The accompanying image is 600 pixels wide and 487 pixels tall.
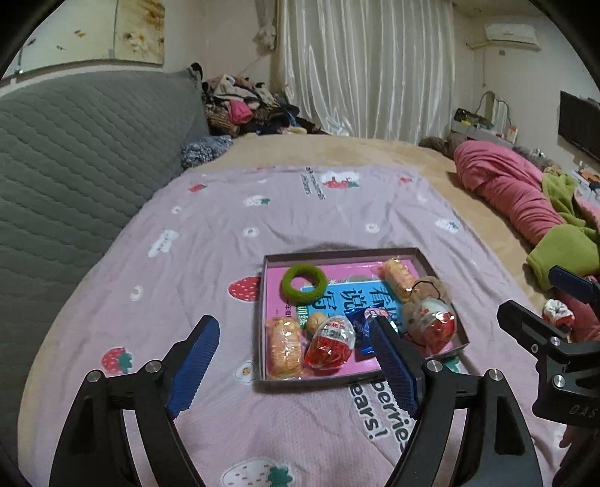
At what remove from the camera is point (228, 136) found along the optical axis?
125.1cm

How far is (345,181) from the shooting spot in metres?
0.725

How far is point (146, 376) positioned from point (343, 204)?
59.1cm

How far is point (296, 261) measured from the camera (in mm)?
423

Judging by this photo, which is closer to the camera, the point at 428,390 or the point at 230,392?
the point at 428,390

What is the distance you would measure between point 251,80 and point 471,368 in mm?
2732

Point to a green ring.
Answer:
[305,282]

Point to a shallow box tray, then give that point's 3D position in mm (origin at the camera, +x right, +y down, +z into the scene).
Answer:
(264, 322), at (-47, 97, 330)

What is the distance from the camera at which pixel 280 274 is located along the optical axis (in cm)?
41.4

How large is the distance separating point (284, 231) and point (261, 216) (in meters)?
0.087

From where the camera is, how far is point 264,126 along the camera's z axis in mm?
1549

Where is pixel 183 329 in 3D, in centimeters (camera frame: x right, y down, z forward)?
(-17.6, 11.4, 31.8)

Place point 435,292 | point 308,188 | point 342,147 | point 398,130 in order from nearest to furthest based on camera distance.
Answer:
point 435,292
point 308,188
point 342,147
point 398,130

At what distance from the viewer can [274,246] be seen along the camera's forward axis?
1.532 ft

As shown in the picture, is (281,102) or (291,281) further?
(281,102)

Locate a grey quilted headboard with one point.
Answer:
(75, 150)

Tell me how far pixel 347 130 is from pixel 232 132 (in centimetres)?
128.8

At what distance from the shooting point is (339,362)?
0.261 m

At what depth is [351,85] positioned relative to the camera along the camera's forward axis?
1.894 meters

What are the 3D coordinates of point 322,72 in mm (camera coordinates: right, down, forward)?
(265, -1871, 1797)
